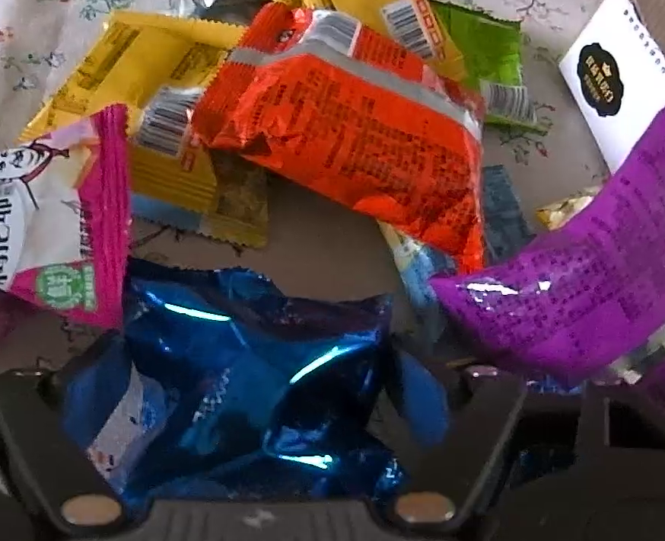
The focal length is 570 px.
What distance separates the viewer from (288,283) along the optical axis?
187 mm

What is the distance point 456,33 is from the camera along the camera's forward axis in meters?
0.253

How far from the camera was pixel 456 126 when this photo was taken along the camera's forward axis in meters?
0.185

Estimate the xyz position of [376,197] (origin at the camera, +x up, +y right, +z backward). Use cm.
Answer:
(2.1, 1.3, -16.8)

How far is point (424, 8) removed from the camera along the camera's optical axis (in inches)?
8.60

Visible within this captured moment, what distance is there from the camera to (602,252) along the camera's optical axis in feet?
0.469

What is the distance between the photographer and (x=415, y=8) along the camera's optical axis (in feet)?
0.715

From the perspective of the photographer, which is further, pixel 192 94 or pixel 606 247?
pixel 192 94

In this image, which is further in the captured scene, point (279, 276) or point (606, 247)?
point (279, 276)

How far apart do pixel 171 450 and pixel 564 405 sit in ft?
0.266

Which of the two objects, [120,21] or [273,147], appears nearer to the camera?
[273,147]

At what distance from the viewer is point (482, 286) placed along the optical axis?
162mm

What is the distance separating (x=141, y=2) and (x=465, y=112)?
0.520 feet

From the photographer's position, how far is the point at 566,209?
19.0 centimetres

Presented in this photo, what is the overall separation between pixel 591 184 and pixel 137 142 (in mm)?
204

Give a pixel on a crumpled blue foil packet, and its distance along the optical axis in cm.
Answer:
(258, 384), 11.8 cm

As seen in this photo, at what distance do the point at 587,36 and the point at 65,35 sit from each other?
9.93 inches

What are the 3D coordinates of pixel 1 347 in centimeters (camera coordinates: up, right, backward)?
(-2.6, -9.9, -15.0)
